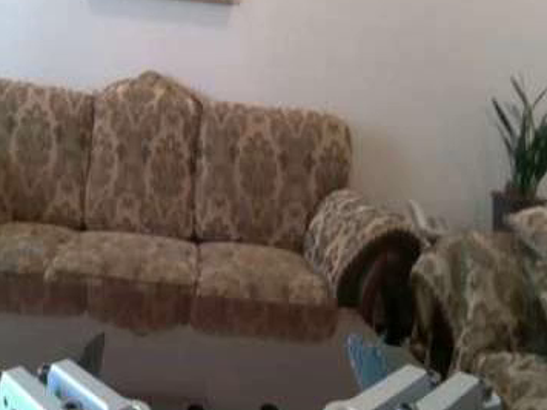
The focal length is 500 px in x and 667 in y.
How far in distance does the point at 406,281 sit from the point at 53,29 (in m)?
2.044

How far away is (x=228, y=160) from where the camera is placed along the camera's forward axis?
2.472 metres

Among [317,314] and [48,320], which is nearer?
[48,320]

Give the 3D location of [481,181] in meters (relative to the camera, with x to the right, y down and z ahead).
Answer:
(1.158, -0.102, 3.048)

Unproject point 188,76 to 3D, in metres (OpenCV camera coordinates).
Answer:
(-0.481, -0.542, 2.744)

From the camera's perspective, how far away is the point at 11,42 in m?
2.570

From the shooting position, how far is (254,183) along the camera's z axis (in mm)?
2478

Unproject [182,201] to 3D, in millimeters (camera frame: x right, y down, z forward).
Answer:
(-458, -13, 2446)

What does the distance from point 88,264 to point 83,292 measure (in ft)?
1.458

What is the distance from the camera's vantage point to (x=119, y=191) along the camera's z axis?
239.1 cm

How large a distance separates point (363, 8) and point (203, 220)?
1272 millimetres

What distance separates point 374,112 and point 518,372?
1585mm

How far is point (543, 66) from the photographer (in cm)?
303.7

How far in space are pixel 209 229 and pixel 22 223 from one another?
89.4cm

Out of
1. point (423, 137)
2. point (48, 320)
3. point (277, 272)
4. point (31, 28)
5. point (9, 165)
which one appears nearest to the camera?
point (48, 320)

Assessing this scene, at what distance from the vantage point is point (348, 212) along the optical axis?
7.193 feet

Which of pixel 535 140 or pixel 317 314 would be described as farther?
pixel 535 140

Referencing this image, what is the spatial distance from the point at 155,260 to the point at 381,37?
1.648 meters

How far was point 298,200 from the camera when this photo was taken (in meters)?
2.516

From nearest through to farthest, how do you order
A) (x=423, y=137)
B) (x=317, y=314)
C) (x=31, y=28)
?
(x=317, y=314)
(x=31, y=28)
(x=423, y=137)

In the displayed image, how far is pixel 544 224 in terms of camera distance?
5.553ft

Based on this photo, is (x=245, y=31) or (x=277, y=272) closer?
(x=277, y=272)

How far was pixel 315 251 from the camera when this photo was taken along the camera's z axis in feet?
7.620
